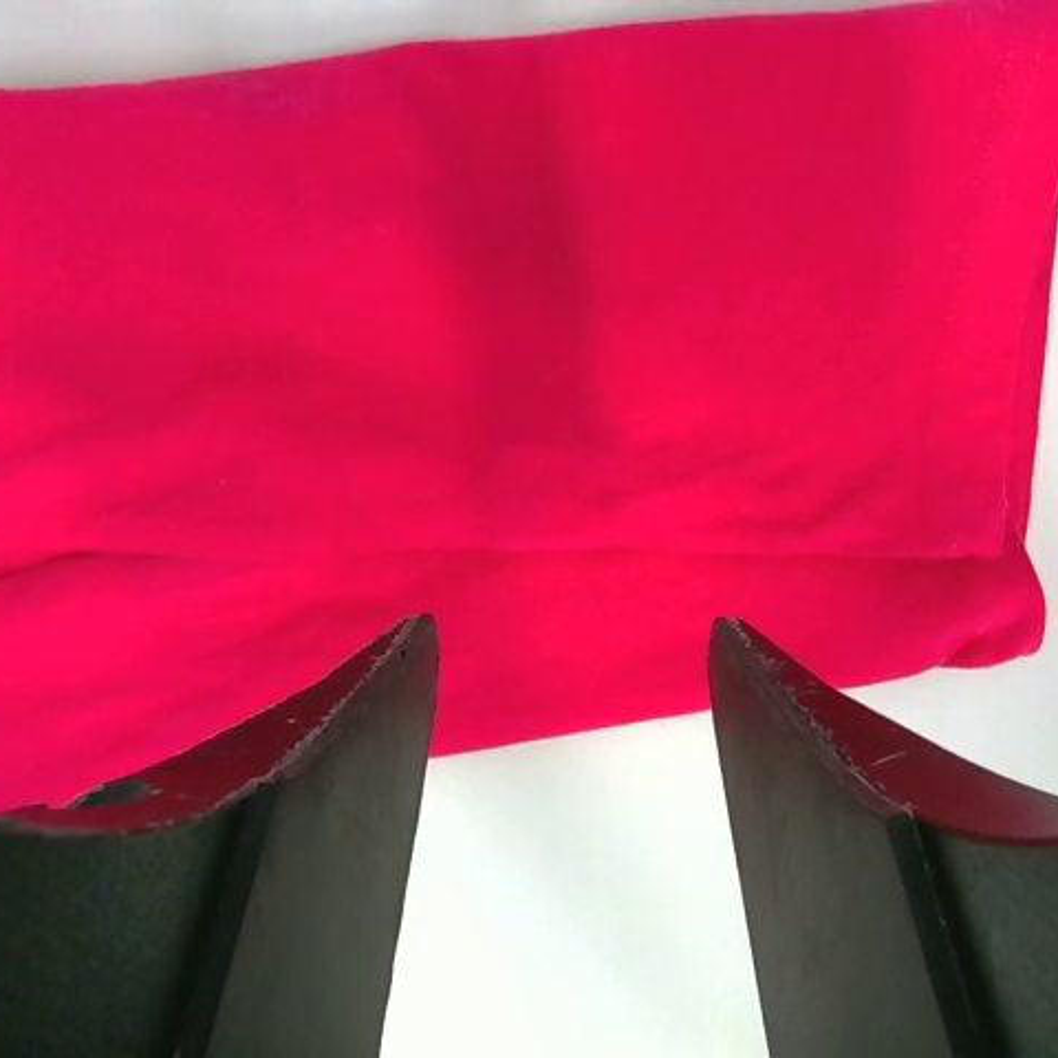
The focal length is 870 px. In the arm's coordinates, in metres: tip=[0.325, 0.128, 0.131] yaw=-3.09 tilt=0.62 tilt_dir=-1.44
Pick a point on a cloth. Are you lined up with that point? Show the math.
Cloth: pixel (585, 342)
Spot straight below the gripper: (596, 494)
Offset right in the image ~ -0.003 m
Offset up in the image ~ 0.043 m
Image right, in the arm's axes = (cos(yaw), sin(yaw)) = (cos(-3.09), sin(-3.09)) = (-0.999, -0.052)
Image up, in the arm's axes = (-sin(yaw), cos(yaw)) = (0.052, -0.999)
Move = offset right * image right + offset up * image up = -0.003 * (-0.999, -0.052) + 0.043 * (0.052, -0.999) = (0.005, -0.043) m
Target = tip + move = (0.325, 0.128) + (0.005, -0.043) = (0.330, 0.085) m
Length of the move = sqrt(0.005**2 + (-0.043)**2) = 0.043 m
Lined up (within 0.02 m)? 0.043 >= 0.02, so no
